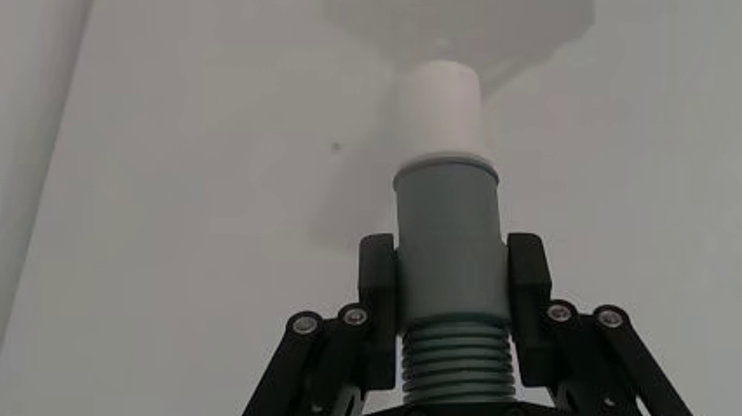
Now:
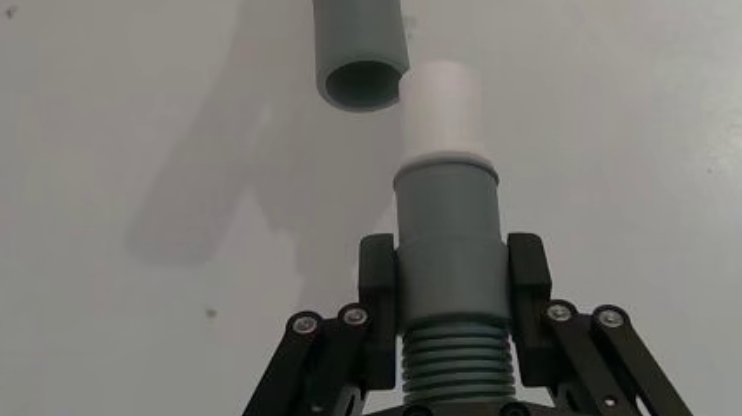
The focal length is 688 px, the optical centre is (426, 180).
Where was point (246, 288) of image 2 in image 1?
[387, 134]
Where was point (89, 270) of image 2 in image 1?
[233, 82]
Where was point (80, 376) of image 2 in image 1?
[207, 183]
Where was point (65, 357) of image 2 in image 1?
[195, 161]
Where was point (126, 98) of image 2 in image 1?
out of view
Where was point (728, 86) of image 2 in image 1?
out of view
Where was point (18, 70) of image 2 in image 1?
out of view
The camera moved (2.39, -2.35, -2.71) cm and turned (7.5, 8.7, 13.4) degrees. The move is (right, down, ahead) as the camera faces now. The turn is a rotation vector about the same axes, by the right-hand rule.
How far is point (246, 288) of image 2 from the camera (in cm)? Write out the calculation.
Match in image 1: (387, 134)
Lens distortion: small
Without the rotation = (387, 134) rotated by (-7.5, -8.7, -13.4) degrees = (282, 246)
Parallax in y = 246 − 288 = -42 px
Pixels from centre = 246 − 180 = 66 px
Depth = (focal length × move down − pixels from centre × move ahead) ÷ parallax = (688 × (-2.35) − 66 × (-2.71)) ÷ (-42) = (-1616.8 − (-178.86)) ÷ (-42) = -1437.94 ÷ (-42) = 34.2 cm
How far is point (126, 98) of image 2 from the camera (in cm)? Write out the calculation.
Match in image 1: out of view, so can't triangulate
Depth ≈ 40.6 cm
